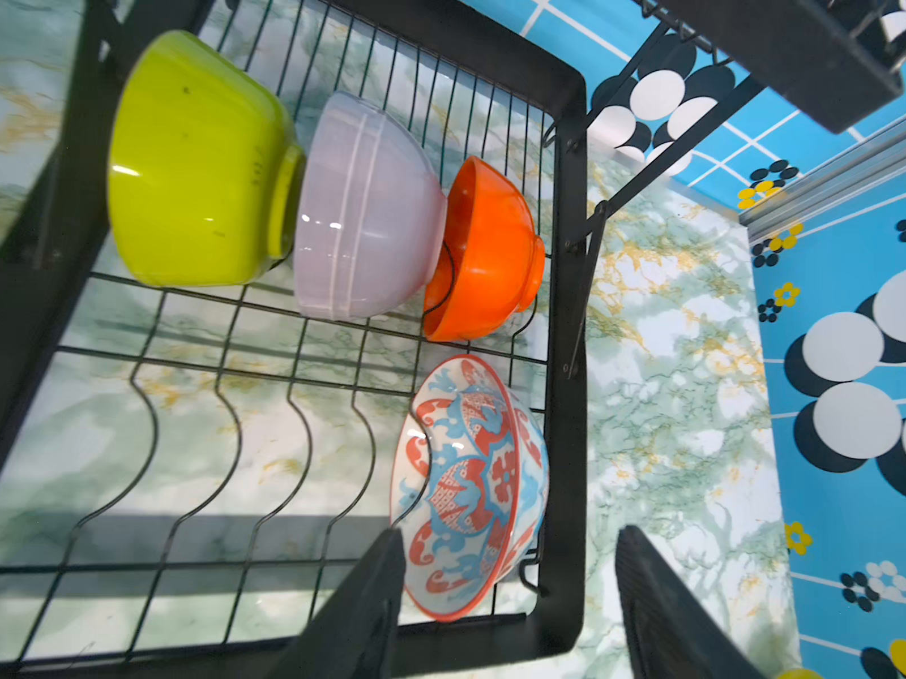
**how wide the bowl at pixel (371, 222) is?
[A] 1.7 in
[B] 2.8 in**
[B] 2.8 in

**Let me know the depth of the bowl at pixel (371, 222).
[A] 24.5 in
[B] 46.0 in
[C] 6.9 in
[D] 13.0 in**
[C] 6.9 in

